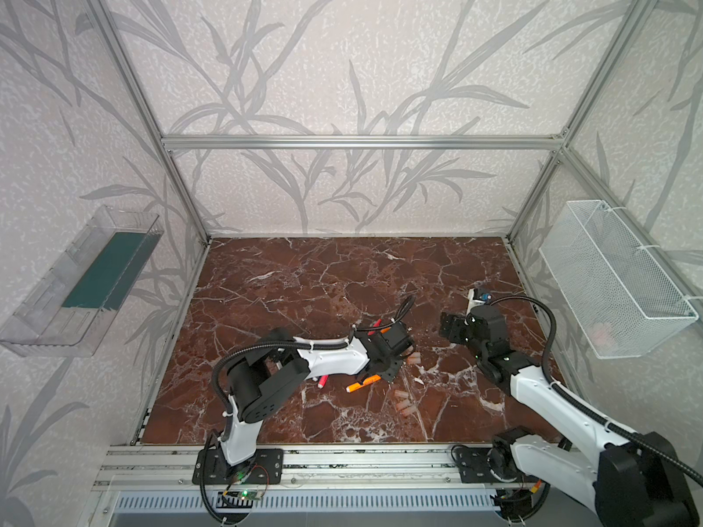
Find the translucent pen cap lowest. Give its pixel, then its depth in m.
(404, 405), 0.839 m
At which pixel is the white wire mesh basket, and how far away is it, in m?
(616, 309), 0.785 m
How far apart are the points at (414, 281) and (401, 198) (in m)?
0.303
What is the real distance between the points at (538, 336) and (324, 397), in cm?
66.3
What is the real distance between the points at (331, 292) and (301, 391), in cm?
33.4
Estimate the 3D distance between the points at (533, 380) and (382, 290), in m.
0.571
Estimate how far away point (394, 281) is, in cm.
110.9
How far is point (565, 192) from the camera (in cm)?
99.6
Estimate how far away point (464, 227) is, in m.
1.268
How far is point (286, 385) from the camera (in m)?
0.476
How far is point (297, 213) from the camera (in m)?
1.204
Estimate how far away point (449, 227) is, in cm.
126.8
